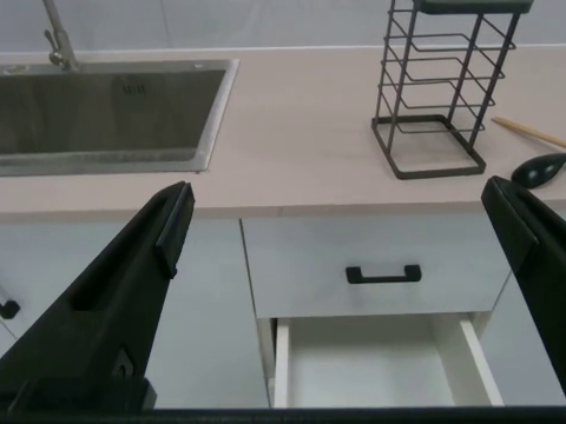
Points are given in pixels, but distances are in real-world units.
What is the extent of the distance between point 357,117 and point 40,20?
0.741 metres

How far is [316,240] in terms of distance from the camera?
1.598ft

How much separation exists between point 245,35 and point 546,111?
0.633 meters

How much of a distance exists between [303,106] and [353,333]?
437 millimetres

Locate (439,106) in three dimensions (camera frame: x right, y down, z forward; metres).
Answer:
(0.260, -0.175, 0.631)

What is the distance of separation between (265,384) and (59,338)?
695 millimetres

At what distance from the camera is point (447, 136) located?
1.786 feet

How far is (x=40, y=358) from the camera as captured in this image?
7.1 cm

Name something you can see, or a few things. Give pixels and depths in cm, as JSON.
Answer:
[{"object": "rack", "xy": [441, 83], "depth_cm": 72.6}]

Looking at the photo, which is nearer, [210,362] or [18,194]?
[18,194]

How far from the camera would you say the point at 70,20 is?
0.870 meters

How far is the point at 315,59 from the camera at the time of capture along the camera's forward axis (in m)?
0.825

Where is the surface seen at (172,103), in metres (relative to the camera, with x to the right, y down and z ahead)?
(-0.230, -0.229, 0.839)

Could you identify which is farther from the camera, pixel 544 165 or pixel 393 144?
pixel 393 144

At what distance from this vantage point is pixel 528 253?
100 mm

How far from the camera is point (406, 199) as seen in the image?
43.7 centimetres

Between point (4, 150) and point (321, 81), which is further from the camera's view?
point (4, 150)

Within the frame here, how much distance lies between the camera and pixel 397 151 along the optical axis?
51.6 centimetres
